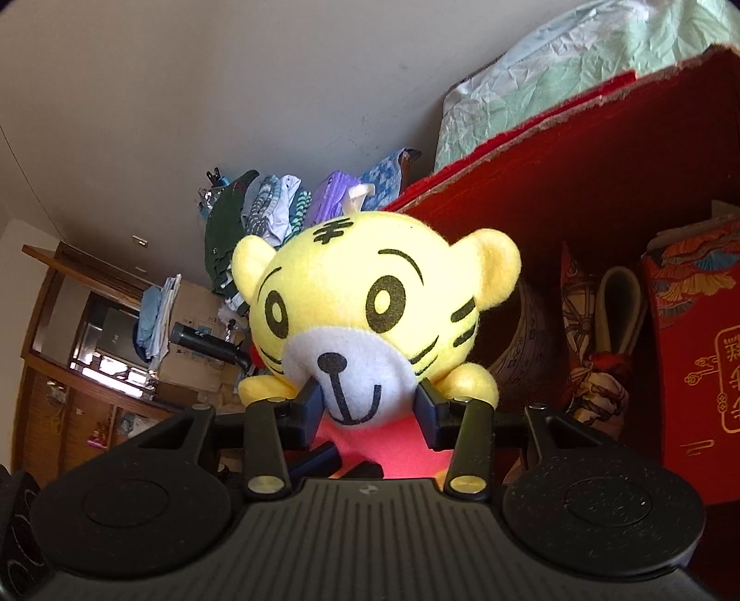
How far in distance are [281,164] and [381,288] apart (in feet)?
2.481

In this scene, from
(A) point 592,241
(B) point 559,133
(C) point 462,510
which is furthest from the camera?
(A) point 592,241

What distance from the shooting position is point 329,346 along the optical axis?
0.121 meters

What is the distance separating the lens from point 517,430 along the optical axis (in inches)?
3.17

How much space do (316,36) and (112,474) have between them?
1.990 feet

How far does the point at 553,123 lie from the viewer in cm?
11.9

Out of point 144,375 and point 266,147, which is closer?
point 266,147

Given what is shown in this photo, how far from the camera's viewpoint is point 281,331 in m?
0.130

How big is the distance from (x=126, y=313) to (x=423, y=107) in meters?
3.810

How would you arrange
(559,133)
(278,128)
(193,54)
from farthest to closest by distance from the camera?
(278,128)
(193,54)
(559,133)

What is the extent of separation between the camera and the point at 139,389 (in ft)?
11.375

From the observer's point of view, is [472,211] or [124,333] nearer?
[472,211]

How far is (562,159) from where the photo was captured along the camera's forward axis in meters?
0.132

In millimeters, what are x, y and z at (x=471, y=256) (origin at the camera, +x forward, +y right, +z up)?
(122, 37, 16)

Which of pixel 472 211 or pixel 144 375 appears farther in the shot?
pixel 144 375

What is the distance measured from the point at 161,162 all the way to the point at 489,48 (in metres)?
0.887

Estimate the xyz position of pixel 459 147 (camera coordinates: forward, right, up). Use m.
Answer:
(0.395, 0.111, 0.194)

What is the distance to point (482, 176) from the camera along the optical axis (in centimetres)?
15.6

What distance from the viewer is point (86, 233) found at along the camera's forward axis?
4.639 feet

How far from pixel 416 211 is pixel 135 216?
141.5cm

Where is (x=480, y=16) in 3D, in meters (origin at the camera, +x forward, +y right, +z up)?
(0.347, 0.155, 0.403)

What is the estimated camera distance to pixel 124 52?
0.446 metres

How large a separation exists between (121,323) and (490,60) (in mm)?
4028
